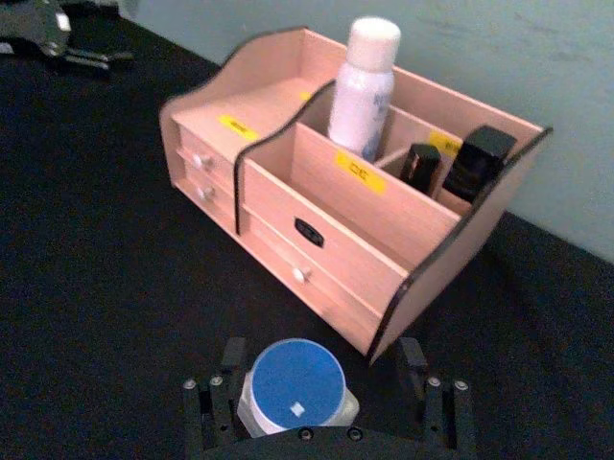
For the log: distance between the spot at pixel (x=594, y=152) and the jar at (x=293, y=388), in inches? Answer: approx. 14.3 inches
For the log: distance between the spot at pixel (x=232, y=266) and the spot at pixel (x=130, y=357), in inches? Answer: approx. 4.3 inches
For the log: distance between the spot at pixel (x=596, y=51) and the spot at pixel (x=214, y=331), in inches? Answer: approx. 15.8 inches
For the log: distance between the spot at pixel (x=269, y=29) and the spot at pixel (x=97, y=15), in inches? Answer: approx. 9.5 inches
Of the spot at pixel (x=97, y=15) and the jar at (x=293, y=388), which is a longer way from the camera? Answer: the spot at pixel (x=97, y=15)
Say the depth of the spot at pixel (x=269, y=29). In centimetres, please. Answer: approx. 55.5 centimetres
